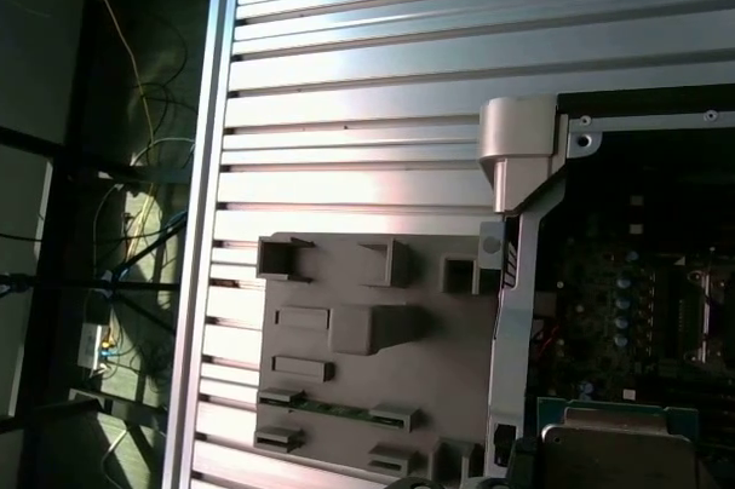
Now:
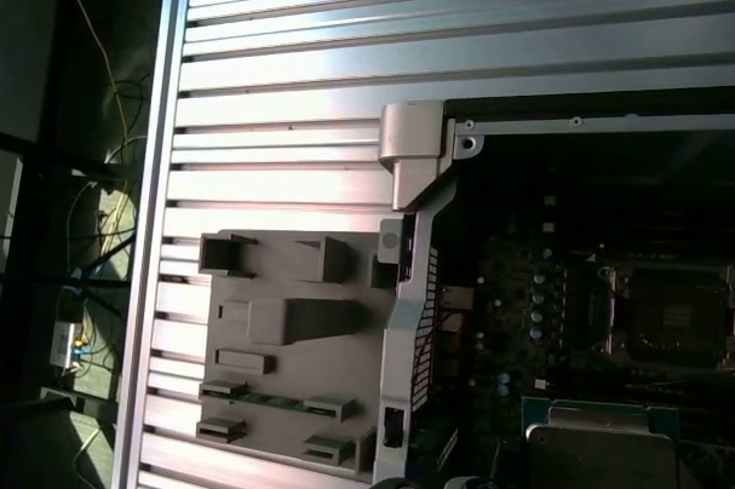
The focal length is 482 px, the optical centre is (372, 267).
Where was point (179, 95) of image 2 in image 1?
[229, 94]
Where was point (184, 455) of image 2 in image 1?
[238, 464]
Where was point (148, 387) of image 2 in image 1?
[199, 394]
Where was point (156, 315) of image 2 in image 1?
[207, 320]
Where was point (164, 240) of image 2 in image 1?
[214, 243]
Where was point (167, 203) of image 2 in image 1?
[217, 206]
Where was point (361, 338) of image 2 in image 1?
[425, 345]
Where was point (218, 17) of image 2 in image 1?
[269, 14]
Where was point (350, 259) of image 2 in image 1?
[413, 263]
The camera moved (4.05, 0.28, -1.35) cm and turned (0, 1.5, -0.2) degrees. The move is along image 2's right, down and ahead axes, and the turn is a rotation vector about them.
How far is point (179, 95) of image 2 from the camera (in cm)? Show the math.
Same point in image 1: (229, 94)
Lens distortion: small
With the camera's turn undone = (229, 94) rotated by (0, -1.5, 0.2) degrees = (216, 92)
Disparity in x = 216 - 179 = 37 px
Pixels from centre = 216 - 372 = -156 px
Depth = (focal length × move right - pixels from centre × move ahead) / disparity = (482 × 4.05 - (-156) × (-1.35)) / 37 = (1952.1 - 210.6) / 37 = 1741.5 / 37 = 47.1 cm
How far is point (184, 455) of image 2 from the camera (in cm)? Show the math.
Same point in image 1: (238, 464)
Lens distortion: small
With the camera's turn undone = (238, 464) rotated by (0, -1.5, 0.2) degrees = (224, 465)
Disparity in x = 224 - 184 = 40 px
Pixels from centre = 224 - 372 = -148 px
Depth = (focal length × move right - pixels from centre × move ahead) / disparity = (482 × 4.05 - (-148) × (-1.35)) / 40 = (1952.1 - 199.8) / 40 = 1752.3 / 40 = 43.8 cm
